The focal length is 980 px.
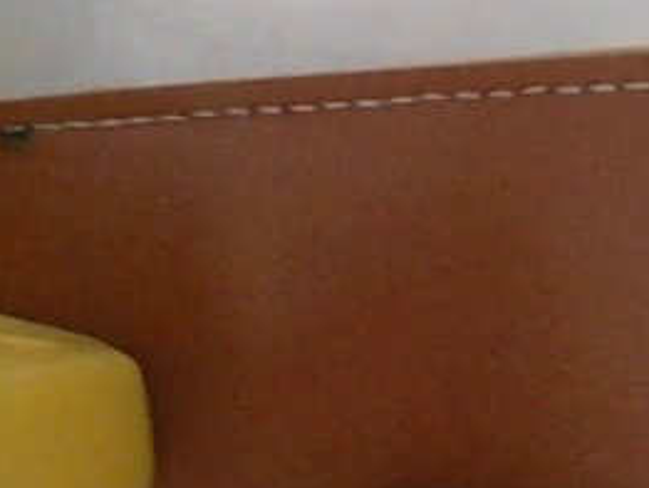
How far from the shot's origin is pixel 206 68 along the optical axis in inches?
4.21

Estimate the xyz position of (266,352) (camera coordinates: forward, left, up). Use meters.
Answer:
(0.093, 0.005, -0.010)

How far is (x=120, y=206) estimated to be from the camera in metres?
0.095

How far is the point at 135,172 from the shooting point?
0.310ft

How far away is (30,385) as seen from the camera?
0.072 m

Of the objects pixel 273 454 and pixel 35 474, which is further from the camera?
pixel 273 454

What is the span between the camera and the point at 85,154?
9.6cm

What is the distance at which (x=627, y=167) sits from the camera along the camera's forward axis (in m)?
0.087

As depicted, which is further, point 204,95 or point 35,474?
point 204,95

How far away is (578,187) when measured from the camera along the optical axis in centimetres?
8.7

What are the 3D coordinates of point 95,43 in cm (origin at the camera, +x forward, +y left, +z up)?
(10.8, 2.4, 2.1)

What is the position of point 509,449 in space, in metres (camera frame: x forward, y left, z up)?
(0.089, -0.017, -0.019)

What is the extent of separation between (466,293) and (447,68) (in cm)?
2.1

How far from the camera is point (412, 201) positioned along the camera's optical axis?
9.0 centimetres

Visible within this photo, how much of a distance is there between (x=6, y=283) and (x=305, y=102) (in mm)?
35

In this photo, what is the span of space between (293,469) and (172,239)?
2.5 centimetres

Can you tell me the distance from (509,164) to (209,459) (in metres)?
0.040

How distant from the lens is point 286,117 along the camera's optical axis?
92mm

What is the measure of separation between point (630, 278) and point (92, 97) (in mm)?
53
